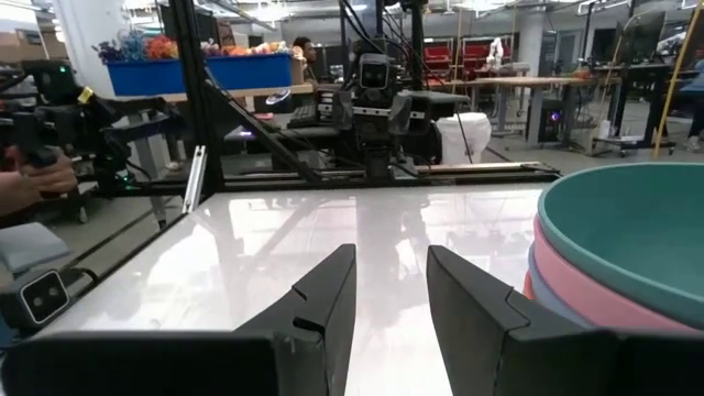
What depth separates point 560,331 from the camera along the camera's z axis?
57 mm

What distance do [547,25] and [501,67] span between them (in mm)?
791

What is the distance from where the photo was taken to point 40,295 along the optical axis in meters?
0.396

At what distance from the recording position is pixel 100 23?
3546mm

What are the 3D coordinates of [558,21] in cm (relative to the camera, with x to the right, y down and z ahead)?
(263.3, -231.3, 451.4)

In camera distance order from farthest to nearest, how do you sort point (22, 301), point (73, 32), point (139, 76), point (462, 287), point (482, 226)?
1. point (73, 32)
2. point (139, 76)
3. point (482, 226)
4. point (22, 301)
5. point (462, 287)

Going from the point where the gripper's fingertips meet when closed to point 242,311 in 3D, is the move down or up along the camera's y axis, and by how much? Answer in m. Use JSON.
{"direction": "down", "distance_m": 0.111}

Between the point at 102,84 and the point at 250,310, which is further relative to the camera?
the point at 102,84

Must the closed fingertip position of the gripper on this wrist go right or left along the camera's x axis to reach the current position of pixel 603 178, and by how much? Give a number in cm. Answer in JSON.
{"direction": "right", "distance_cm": 14.7}

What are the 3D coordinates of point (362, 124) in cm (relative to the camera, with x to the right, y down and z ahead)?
(1.6, -14.8, 69.0)

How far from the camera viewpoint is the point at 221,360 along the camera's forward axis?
3.4cm

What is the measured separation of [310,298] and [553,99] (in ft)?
16.841

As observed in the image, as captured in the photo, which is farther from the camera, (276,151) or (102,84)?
(102,84)

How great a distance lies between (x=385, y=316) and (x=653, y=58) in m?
5.193

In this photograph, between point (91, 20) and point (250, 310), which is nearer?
point (250, 310)

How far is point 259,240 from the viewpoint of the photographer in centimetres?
57.6

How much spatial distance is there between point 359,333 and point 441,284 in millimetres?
305

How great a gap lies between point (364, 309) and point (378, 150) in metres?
0.423

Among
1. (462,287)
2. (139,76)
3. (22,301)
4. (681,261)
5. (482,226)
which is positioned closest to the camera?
(462,287)

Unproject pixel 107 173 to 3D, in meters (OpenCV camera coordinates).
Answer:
(-0.560, -0.062, 0.794)

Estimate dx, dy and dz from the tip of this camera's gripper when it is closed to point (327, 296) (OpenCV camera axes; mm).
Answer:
(-16, 0, -39)

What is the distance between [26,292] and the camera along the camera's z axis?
38.2 cm

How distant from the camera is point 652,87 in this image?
401.4 cm

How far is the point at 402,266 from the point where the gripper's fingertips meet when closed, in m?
0.387

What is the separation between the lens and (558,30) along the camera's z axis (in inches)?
179.03

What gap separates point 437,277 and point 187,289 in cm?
44.7

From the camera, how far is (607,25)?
14.249 ft
